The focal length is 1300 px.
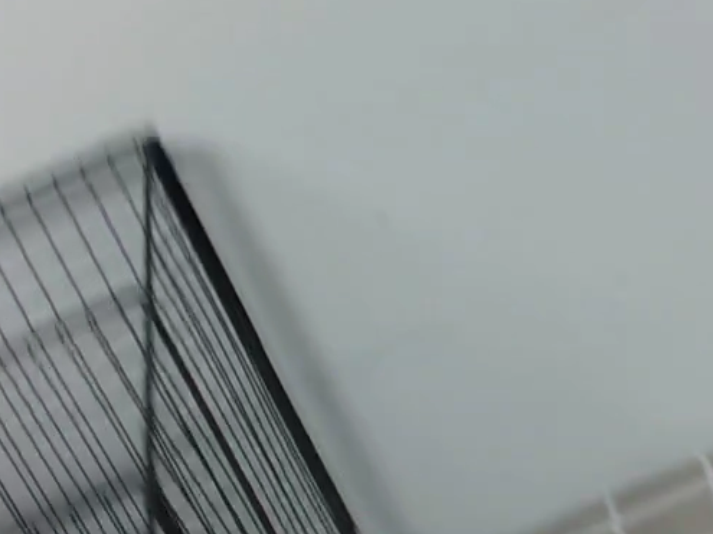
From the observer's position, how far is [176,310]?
0.593 metres

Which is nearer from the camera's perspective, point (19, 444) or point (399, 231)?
point (399, 231)

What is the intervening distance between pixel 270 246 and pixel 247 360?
0.054 metres

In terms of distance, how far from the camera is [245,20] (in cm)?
55.3

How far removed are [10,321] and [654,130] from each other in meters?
0.298

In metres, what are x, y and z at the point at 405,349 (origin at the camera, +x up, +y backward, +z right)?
(-0.038, -0.600, 0.022)

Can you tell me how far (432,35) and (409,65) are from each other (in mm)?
16

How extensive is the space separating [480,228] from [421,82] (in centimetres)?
7.0

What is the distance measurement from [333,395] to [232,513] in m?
0.070

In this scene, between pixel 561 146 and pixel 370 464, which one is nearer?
pixel 561 146

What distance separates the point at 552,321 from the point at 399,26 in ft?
0.492

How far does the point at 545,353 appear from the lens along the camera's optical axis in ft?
1.956

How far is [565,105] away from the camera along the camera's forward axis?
0.555 metres

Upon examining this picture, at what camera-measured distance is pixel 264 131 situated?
569mm

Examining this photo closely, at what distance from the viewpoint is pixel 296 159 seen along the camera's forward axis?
0.572 meters

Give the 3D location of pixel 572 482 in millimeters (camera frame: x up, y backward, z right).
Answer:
(-104, -618, 104)

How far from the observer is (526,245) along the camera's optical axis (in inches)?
22.78

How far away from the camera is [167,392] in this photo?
0.597 m

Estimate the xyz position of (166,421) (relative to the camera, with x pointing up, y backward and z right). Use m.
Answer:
(-0.070, -0.604, -0.086)

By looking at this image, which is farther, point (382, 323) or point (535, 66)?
point (382, 323)

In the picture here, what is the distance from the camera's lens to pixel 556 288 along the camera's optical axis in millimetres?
585
